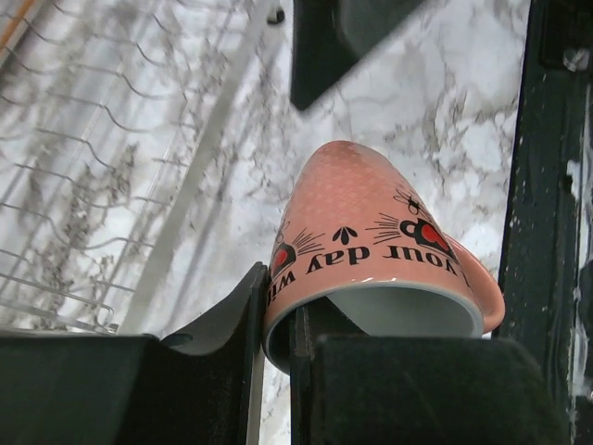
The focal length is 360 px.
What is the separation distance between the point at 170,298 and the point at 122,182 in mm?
132

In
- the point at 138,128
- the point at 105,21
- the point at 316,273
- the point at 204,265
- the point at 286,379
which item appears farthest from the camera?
the point at 105,21

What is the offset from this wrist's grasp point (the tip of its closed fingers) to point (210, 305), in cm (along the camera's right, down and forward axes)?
(-7.2, 5.1, 17.5)

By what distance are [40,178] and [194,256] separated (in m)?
0.188

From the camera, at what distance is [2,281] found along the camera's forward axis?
0.338 meters

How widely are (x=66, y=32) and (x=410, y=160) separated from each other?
0.430 meters

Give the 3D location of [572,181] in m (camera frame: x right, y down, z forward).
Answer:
(0.265, -0.045, 0.349)

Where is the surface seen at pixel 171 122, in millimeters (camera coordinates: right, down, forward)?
(-136, -111, 385)

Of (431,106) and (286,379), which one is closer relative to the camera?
(286,379)

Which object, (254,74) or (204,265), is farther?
(254,74)

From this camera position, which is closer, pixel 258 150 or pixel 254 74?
pixel 258 150

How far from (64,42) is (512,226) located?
0.533 m

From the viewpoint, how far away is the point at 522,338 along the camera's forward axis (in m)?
0.307

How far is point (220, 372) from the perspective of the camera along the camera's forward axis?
45 mm

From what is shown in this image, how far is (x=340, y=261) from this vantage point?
0.100 metres

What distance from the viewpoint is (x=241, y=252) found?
338 millimetres

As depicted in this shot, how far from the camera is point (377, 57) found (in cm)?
40.2

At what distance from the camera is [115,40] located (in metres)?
0.424

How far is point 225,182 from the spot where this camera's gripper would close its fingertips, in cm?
23.1

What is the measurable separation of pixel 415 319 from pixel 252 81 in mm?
341

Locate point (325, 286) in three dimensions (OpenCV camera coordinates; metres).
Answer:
(0.007, 0.015, 0.096)

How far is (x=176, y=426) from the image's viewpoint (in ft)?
0.127

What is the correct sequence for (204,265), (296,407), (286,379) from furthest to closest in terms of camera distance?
(204,265) → (286,379) → (296,407)

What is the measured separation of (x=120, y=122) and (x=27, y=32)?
0.184m

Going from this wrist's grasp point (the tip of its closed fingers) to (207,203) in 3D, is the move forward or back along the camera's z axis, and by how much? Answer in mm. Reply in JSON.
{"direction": "forward", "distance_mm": 206}

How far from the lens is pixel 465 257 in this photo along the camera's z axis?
15.6cm

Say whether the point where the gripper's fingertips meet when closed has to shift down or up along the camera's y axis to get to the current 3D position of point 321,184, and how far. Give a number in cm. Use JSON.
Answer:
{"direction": "up", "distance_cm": 3.5}
